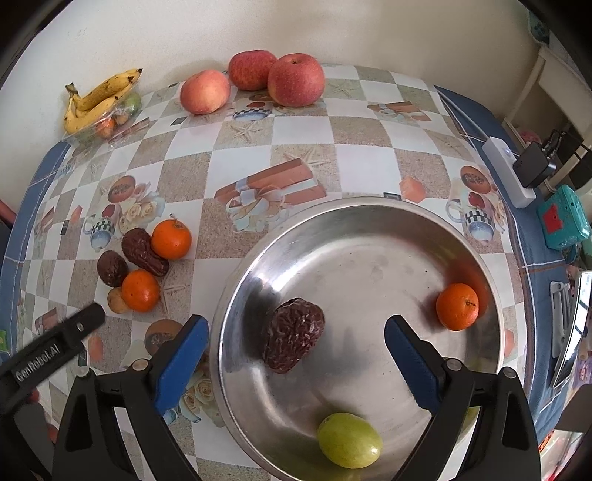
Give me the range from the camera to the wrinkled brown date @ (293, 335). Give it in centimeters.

13.1 cm, roughly.

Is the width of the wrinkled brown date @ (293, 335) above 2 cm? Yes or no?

Yes.

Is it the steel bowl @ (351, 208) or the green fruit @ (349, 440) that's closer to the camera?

Should be the green fruit.

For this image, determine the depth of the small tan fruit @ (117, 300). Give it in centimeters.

That's 14.7 cm.

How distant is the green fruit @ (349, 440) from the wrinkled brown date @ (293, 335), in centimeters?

It comes to 7.9 cm.

